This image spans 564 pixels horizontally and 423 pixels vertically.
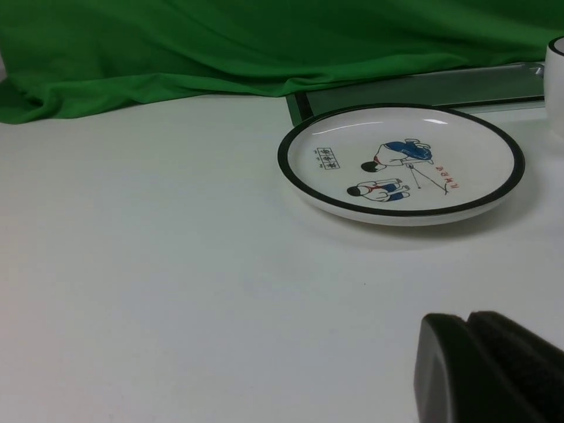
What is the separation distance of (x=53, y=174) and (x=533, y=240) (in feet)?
1.30

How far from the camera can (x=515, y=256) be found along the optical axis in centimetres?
35.3

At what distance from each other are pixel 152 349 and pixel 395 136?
11.71 inches

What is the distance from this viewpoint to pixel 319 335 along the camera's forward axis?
0.990 ft

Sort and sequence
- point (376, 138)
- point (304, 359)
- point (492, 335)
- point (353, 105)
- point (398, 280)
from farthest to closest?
point (353, 105) > point (376, 138) > point (398, 280) > point (304, 359) > point (492, 335)

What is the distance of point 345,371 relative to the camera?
28.1 centimetres

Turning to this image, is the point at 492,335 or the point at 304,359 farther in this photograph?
the point at 304,359

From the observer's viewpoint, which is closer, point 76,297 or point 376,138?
point 76,297

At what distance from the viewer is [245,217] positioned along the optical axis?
1.328 ft

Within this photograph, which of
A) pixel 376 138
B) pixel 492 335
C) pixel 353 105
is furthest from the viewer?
pixel 353 105

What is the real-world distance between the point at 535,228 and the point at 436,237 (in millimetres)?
69

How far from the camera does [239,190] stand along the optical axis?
1.437 feet

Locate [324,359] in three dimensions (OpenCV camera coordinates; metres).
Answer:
(0.023, 0.080, 0.287)

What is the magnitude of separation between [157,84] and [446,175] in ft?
1.14

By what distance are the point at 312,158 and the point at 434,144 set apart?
4.23 inches

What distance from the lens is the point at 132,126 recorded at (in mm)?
556

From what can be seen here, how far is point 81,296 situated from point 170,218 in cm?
9.6

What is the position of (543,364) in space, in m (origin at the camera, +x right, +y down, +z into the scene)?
(0.046, 0.027, 0.097)

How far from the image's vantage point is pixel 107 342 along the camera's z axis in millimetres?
304

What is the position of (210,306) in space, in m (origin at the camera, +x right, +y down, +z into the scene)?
(-0.044, 0.059, 0.325)

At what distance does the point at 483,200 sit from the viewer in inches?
14.49

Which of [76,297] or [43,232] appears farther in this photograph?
[43,232]

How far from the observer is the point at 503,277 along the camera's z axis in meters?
0.34
